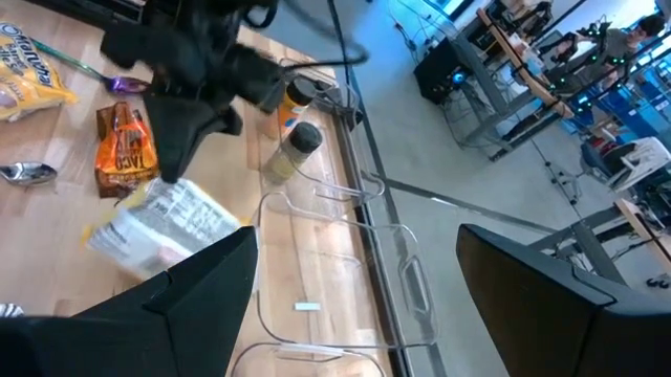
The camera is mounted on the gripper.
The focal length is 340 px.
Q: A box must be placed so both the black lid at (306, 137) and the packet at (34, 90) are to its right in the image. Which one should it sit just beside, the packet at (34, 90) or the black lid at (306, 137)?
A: the packet
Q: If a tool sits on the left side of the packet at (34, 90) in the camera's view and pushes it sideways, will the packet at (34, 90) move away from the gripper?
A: no
